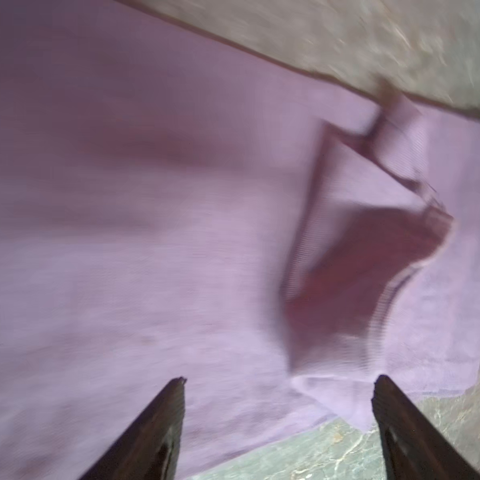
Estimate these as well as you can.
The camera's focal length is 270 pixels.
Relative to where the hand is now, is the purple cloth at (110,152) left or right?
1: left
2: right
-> 1
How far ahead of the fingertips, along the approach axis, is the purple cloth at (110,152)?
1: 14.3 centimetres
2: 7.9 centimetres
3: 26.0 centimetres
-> 2
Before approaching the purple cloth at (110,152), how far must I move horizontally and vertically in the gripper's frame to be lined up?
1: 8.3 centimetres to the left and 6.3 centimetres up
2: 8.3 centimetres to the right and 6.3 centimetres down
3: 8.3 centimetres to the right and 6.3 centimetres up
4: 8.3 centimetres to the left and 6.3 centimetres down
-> 1
